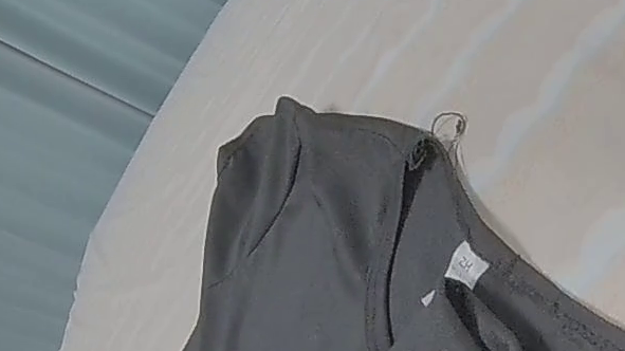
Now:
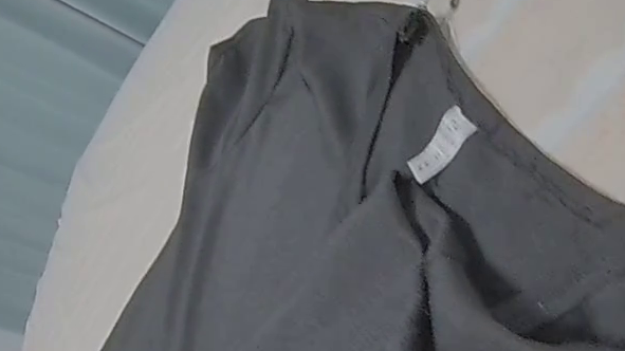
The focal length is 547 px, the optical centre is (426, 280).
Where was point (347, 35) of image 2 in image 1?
[355, 154]
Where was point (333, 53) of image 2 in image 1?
[342, 171]
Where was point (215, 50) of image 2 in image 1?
[224, 150]
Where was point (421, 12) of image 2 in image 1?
[428, 137]
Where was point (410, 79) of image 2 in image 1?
[422, 208]
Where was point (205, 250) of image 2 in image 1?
out of view
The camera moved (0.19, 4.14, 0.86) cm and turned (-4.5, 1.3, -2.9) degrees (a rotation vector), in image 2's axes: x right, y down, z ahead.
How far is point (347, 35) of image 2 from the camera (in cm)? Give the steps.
In image 1: (355, 154)
Lens distortion: too large to triangulate
Estimated depth ≈ 30.0 cm
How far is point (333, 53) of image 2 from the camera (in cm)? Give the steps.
In image 1: (342, 171)
Lens distortion: too large to triangulate
Estimated depth ≈ 30.1 cm
